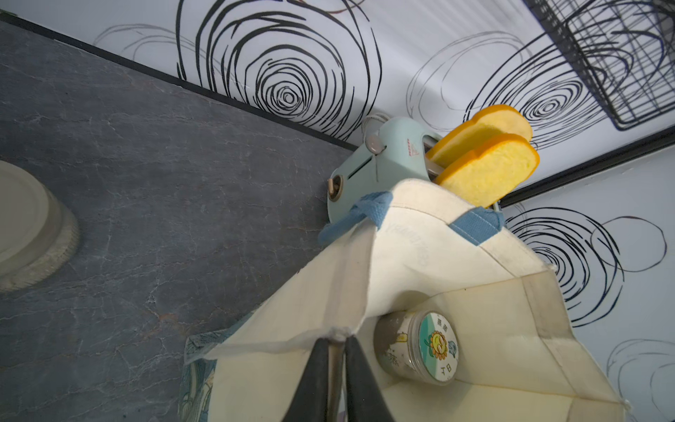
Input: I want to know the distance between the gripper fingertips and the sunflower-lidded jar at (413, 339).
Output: 9.9 inches
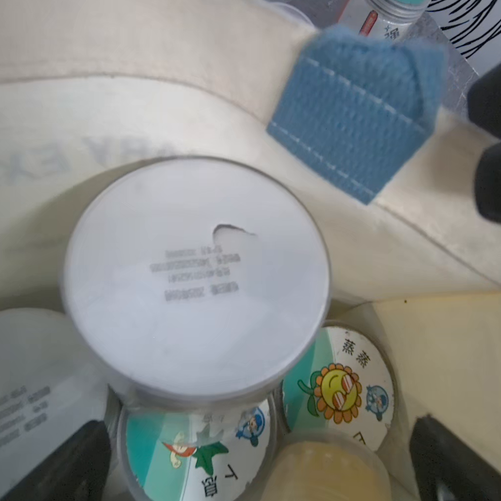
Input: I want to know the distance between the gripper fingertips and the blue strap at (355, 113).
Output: 3.5 inches
